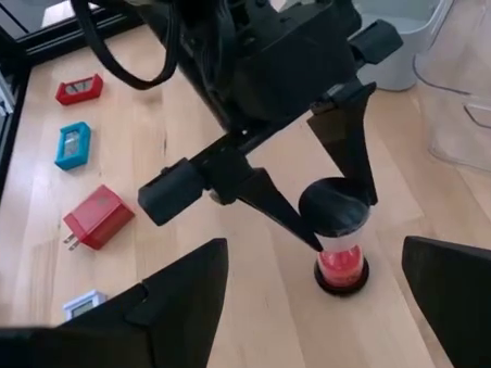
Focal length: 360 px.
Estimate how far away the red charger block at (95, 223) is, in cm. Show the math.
Actual size ≈ 4.9 cm
Endpoints: (78, 205), (109, 239)
Size in pixels = √((109 - 78)² + (239 - 205)²) = 46 px
Depth = focal length × actual size / size in pixels = 360 × 4.9 / 46 = 38.3 cm
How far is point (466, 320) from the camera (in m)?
0.079
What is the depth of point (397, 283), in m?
0.294
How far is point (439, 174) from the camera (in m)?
0.335
